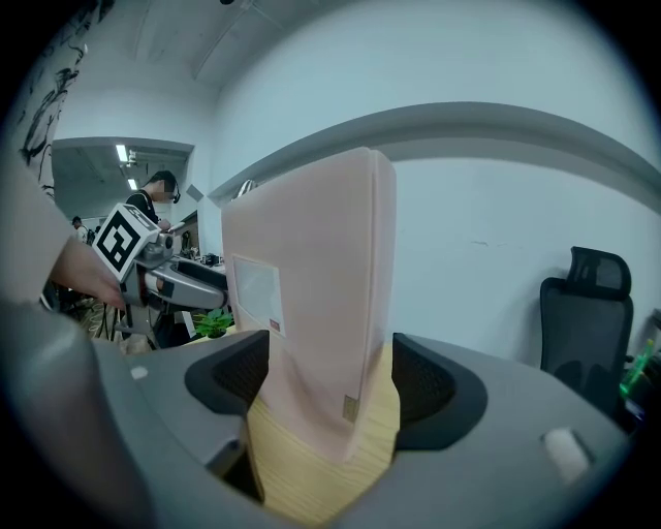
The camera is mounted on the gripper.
Which is farther away in this picture, point (189, 214) or point (371, 289)? Tell me briefly.
Probably point (189, 214).
Which is farther away in this picture, point (422, 248) or the box seen at (310, 301)? Tell me briefly.
Probably point (422, 248).
Which is farther away in this picture, point (301, 323) or point (334, 168)? Tell me briefly.
Probably point (301, 323).
what's the real distance the box seen at (310, 301) to point (301, 323)
Tell me briefly.
They're about 1.9 centimetres apart.
What distance is point (422, 150) from the camera at? Tell me briefly.
Point (422, 150) sits about 51.3 centimetres away.
